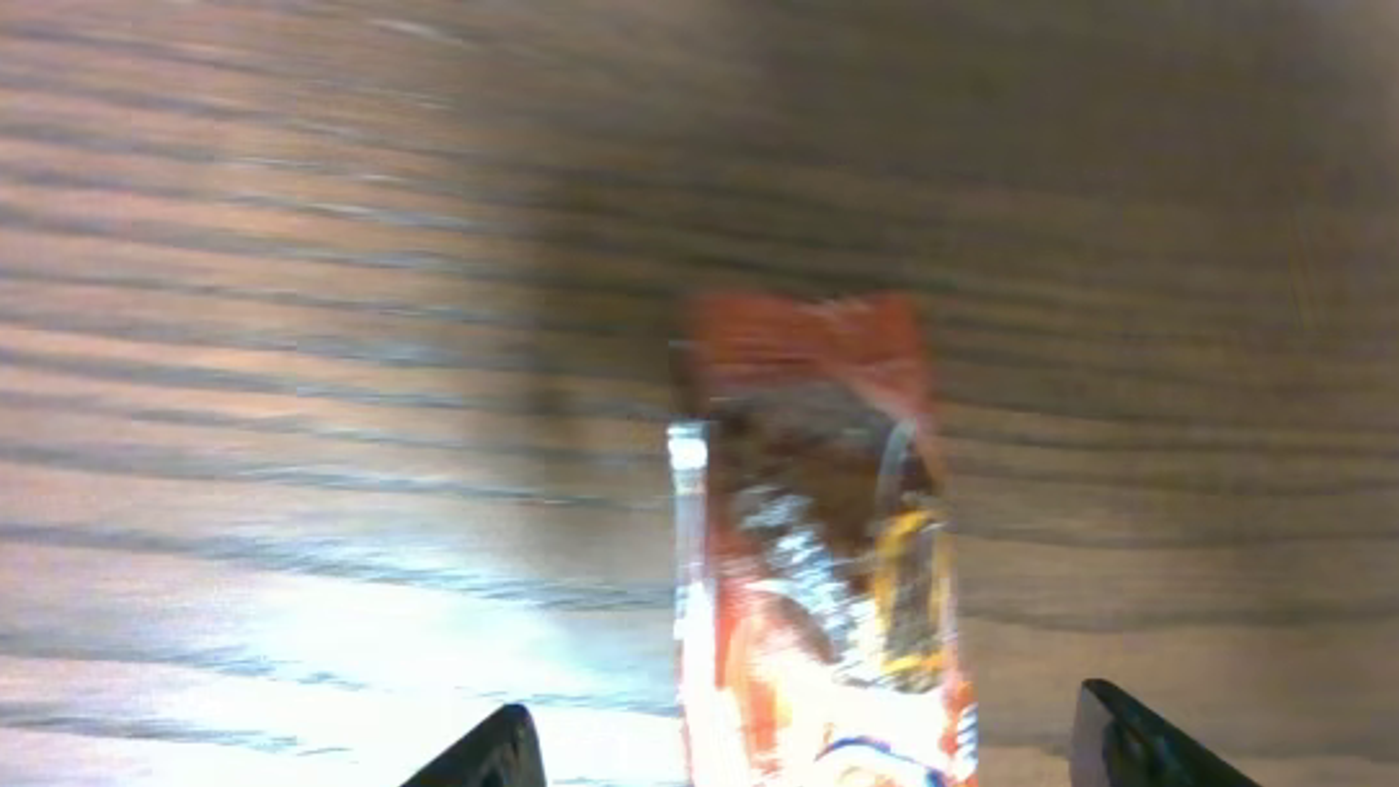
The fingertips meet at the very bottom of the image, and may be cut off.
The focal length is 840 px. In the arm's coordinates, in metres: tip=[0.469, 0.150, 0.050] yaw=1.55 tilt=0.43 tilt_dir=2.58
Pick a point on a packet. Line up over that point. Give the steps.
Packet: pixel (824, 685)
Going straight down, the gripper lands at: (731, 673)
Error right in the image ≈ 0.014 m
Error up in the image ≈ -0.002 m
Image right, in the arm's axes = (cos(yaw), sin(yaw)) = (cos(1.55), sin(1.55)) = (0.021, 1.000)
Image up, in the arm's axes = (-sin(yaw), cos(yaw)) = (-1.000, 0.021)
Move = error right × image right + error up × image up = 0.014 × (0.021, 1.000) + (-0.002) × (-1.000, 0.021) = (0.002, 0.014) m
Target = tip + move = (0.469, 0.150) + (0.002, 0.014) = (0.471, 0.164) m
Distance to move = √(0.002² + 0.014²) = 0.014 m
Lined up already (within 0.02 m)? 0.014 < 0.02, so yes
